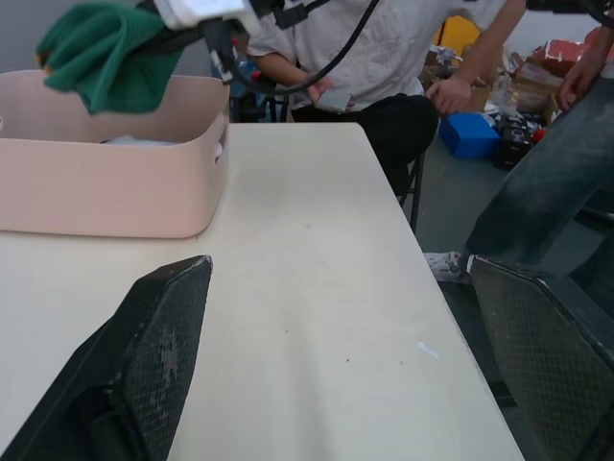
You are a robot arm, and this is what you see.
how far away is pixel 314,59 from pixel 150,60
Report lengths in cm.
79.4
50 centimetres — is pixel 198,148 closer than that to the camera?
Yes
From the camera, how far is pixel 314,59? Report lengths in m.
1.001
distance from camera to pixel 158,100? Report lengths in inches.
12.6
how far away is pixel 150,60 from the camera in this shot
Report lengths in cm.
28.9
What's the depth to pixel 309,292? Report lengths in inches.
12.4
